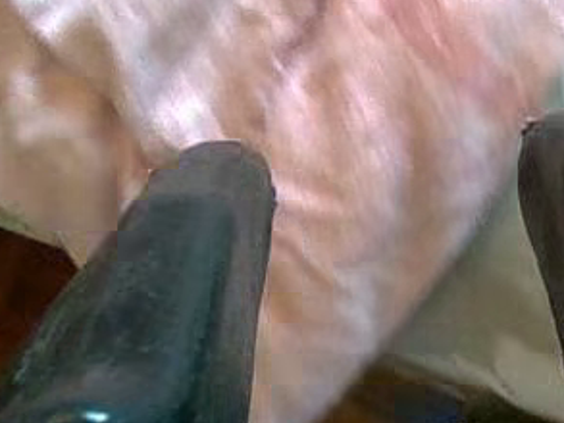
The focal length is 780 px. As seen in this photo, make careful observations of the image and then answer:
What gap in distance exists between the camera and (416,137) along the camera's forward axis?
13.7 cm

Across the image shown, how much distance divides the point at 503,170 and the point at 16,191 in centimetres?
11.4

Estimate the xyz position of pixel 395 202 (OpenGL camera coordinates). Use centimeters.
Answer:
(2.1, 0.2, -14.0)

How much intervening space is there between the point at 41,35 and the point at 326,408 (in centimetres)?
9.7

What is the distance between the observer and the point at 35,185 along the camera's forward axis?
0.602 ft

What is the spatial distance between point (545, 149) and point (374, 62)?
0.046 metres

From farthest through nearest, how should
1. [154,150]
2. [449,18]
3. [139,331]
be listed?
[154,150] > [449,18] > [139,331]

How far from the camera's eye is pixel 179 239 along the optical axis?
68 millimetres

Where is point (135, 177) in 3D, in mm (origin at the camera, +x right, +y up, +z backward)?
(-30, 7, -165)

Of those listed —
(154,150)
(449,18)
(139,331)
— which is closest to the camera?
(139,331)

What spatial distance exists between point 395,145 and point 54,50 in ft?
0.239

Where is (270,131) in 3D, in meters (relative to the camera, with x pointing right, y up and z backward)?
(-0.002, 0.015, -0.149)

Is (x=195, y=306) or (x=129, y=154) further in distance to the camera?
(x=129, y=154)

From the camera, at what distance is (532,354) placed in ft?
0.542

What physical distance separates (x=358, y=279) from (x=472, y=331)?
34mm

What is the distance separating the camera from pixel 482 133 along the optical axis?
13.3 cm

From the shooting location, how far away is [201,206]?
0.073 m

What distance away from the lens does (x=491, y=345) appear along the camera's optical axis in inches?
6.57

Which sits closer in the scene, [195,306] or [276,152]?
[195,306]

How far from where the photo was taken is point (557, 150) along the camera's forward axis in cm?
9.5

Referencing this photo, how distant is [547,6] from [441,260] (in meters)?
0.049

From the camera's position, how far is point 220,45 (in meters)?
0.150

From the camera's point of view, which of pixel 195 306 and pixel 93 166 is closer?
pixel 195 306
